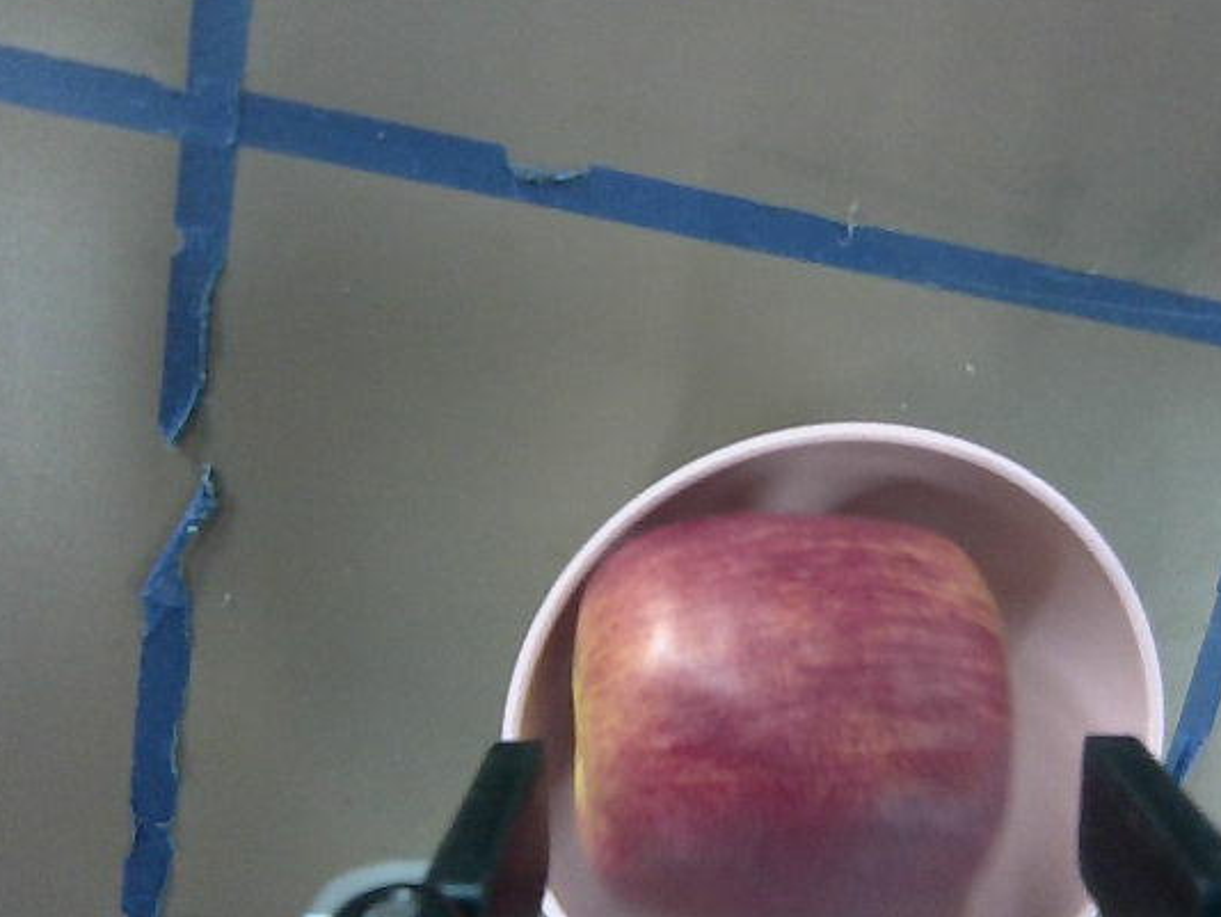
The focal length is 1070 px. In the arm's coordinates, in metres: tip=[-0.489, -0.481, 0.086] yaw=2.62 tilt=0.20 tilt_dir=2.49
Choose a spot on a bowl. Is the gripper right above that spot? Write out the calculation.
Bowl: at (1059, 630)
Going straight down, the gripper lands at: (796, 760)
Offset right in the image ≈ 0.063 m
Offset up in the image ≈ 0.005 m
Image right, in the arm's axes = (cos(yaw), sin(yaw)) = (cos(2.62), sin(2.62)) = (-0.867, 0.498)
Image up, in the arm's axes = (-sin(yaw), cos(yaw)) = (-0.498, -0.867)
Move = offset right * image right + offset up * image up = 0.063 * (-0.867, 0.498) + 0.005 * (-0.498, -0.867) = (-0.057, 0.027) m
New position = tip + move = (-0.489, -0.481) + (-0.057, 0.027) = (-0.546, -0.454) m
Distance to move = sqrt((-0.057)^2 + 0.027^2) = 0.063 m
Lined up (within 0.02 m)? 0.063 >= 0.02, so no
